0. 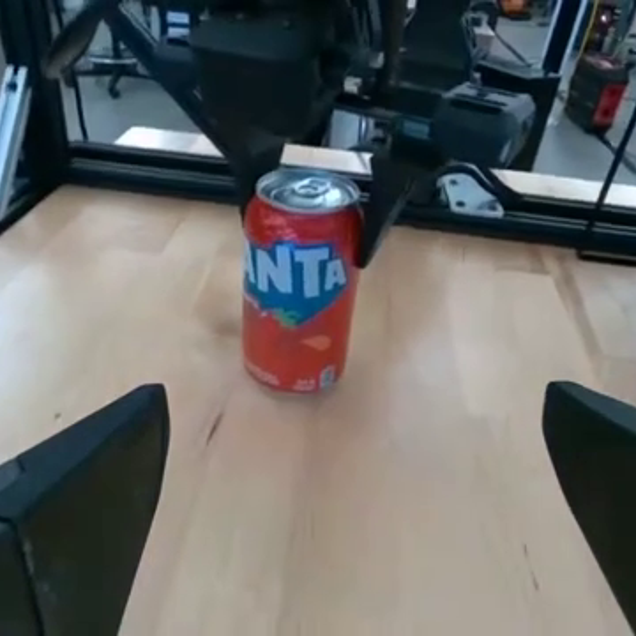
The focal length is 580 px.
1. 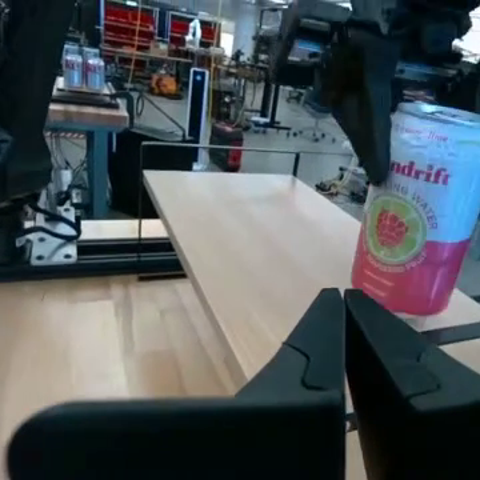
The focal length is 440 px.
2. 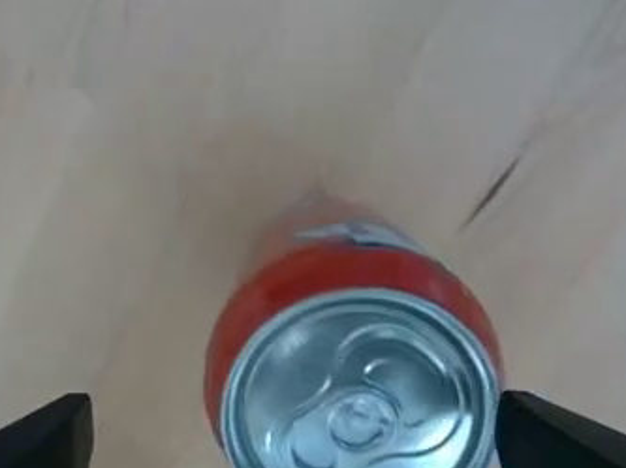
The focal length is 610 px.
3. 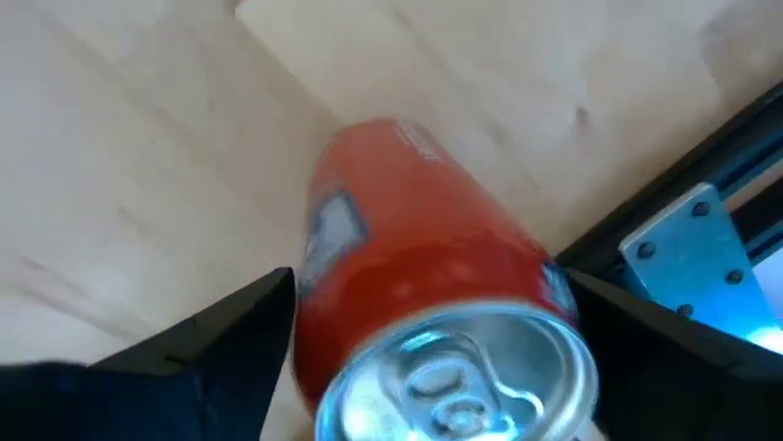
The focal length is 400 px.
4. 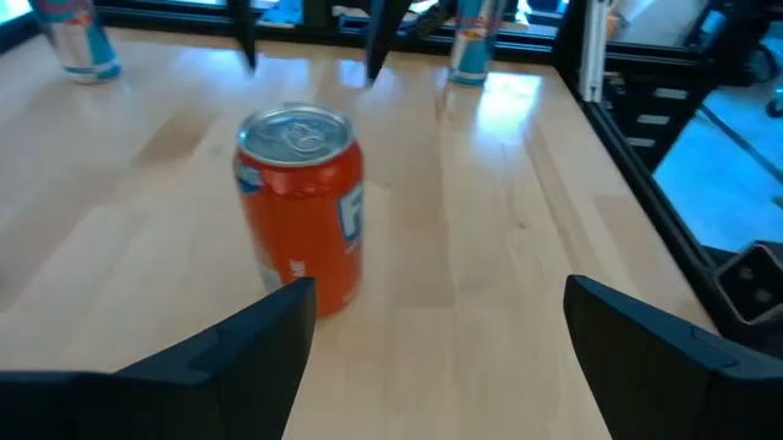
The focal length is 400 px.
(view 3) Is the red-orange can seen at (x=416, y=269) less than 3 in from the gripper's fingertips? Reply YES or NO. YES
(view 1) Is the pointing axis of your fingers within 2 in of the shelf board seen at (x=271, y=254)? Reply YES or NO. NO
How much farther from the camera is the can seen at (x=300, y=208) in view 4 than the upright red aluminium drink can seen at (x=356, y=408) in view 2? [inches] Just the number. 2.7
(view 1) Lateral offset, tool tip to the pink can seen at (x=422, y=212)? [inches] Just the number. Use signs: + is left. -2.2
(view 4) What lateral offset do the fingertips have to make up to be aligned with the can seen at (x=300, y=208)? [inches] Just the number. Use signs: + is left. 2.2
